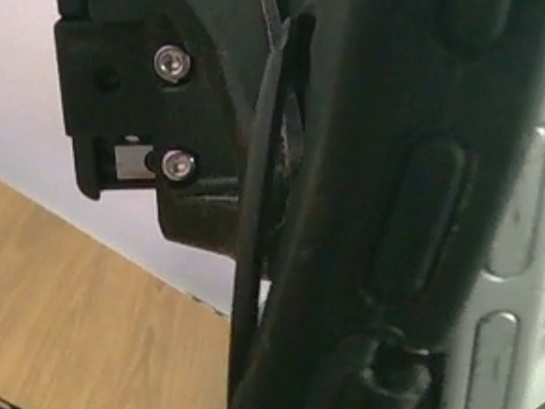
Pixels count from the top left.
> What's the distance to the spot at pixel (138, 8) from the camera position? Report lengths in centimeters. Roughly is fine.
Around 15 cm
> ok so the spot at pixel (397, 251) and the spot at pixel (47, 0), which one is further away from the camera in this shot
The spot at pixel (47, 0)
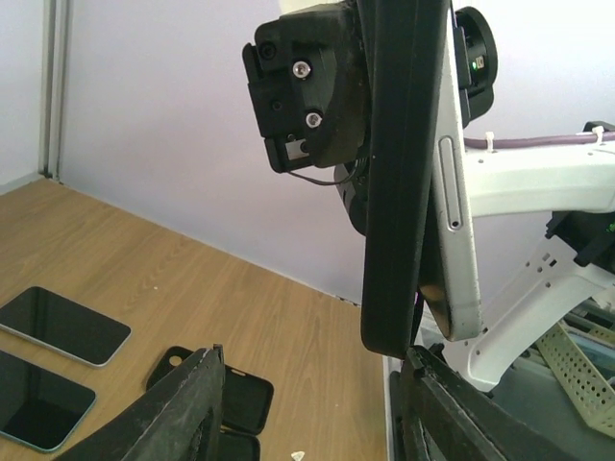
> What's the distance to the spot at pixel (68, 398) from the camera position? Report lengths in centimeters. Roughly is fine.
Around 40 cm
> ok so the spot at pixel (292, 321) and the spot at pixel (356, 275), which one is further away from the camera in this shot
The spot at pixel (356, 275)
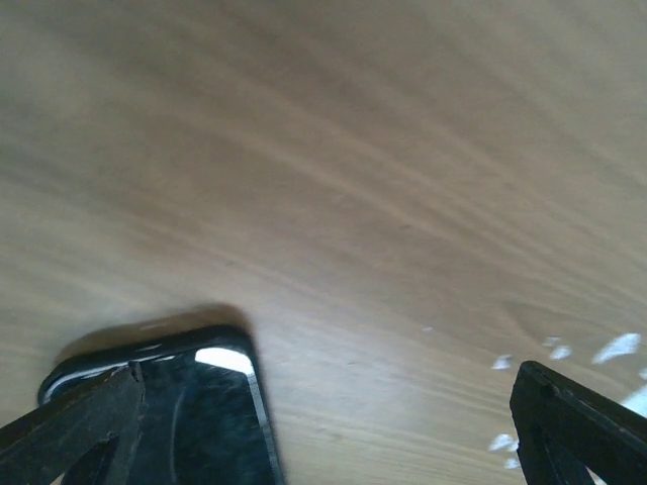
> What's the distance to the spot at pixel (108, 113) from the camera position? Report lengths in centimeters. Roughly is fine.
Around 12 cm
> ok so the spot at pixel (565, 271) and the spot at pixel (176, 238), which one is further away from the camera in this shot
The spot at pixel (565, 271)
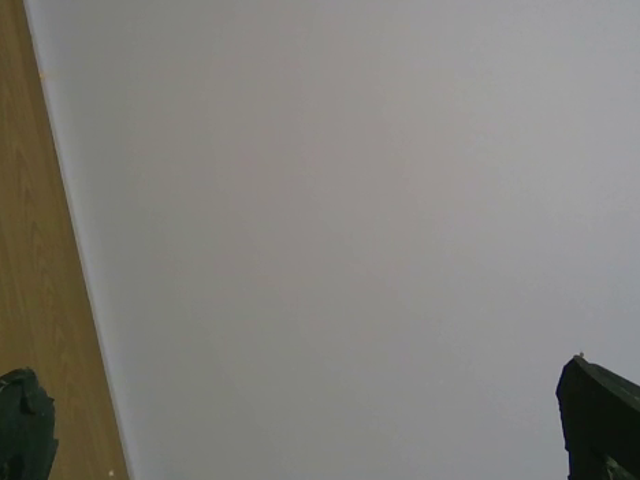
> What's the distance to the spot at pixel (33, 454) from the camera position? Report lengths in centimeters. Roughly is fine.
Around 9 cm
